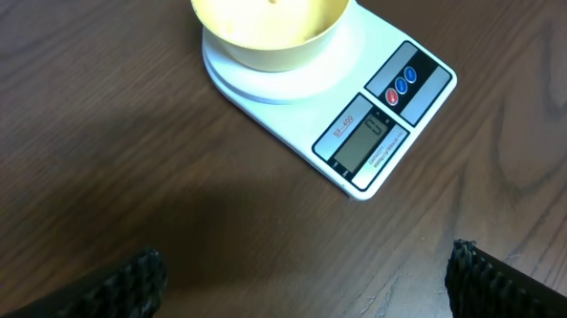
Prompt: What is the Euclidean distance from the gripper fingertips to the scale at pixel (349,107)? No need to be exact. Spell it out.
Response: One hundred eighty-five millimetres.

Prompt: I'd like the distance from the camera to the pale-yellow bowl at pixel (271,20). No need to be exact. Spell it out.
Response: Two hundred sixty-two millimetres.

Prompt: Is the pale-yellow bowl at pixel (271,20) left or right of the robot hand?
Response: Left.

